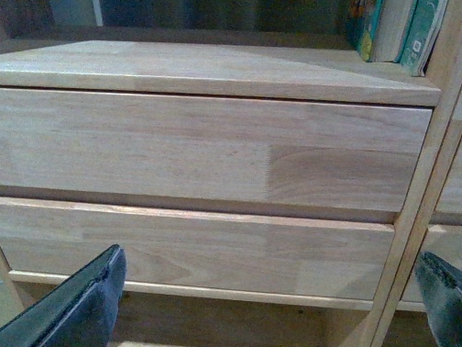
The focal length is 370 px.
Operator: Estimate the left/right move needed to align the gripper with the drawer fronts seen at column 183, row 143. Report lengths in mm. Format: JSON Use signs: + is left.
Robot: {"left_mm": 70}
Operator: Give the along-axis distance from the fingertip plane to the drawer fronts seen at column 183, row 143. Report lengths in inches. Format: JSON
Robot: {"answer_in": 12.3}
